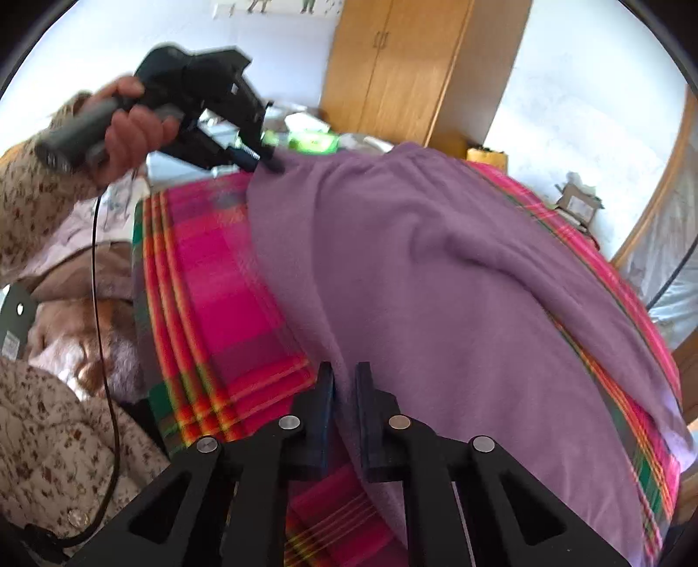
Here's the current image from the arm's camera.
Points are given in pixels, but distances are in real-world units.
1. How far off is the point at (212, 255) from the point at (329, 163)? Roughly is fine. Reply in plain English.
~17cm
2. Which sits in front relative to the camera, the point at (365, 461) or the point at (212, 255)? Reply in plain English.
That's the point at (365, 461).
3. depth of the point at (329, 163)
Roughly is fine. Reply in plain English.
The depth is 28cm.
